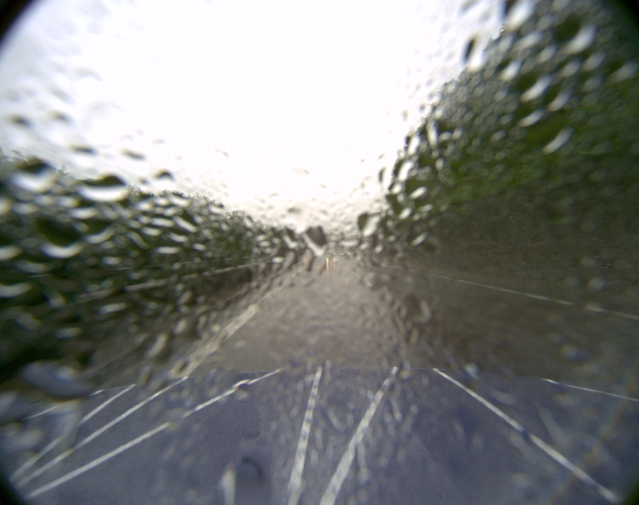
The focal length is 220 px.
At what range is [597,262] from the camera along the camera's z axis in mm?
6259

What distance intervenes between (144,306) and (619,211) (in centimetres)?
1185

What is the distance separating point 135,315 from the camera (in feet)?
13.8

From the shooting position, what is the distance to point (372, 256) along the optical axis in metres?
36.5

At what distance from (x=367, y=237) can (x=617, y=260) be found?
43.3 metres

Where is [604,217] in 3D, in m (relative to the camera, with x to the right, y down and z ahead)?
(8.04, -1.06, 6.34)

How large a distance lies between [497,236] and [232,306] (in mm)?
11645

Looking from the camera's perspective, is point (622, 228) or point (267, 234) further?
point (267, 234)

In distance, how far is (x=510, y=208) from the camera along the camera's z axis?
9912 millimetres

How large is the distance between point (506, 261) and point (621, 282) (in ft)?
12.4

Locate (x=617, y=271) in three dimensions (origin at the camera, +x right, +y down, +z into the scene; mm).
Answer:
(7620, 412, 5753)

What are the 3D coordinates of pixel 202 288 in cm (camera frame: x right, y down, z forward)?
(-341, 96, 644)

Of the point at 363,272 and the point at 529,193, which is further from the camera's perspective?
the point at 363,272

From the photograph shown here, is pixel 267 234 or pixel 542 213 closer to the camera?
pixel 542 213

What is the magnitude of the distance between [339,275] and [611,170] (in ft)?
37.9

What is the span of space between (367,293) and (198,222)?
26.2 m

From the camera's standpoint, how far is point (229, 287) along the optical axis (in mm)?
8331

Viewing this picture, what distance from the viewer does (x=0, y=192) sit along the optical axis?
10.9 meters

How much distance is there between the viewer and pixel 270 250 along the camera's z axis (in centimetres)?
5721

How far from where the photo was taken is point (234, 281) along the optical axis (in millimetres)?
8802

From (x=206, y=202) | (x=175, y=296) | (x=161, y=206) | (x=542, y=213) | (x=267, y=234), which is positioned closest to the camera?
(x=175, y=296)

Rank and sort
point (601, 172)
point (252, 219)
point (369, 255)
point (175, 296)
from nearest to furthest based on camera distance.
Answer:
point (175, 296)
point (601, 172)
point (369, 255)
point (252, 219)

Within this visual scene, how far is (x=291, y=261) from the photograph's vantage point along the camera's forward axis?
22960 millimetres
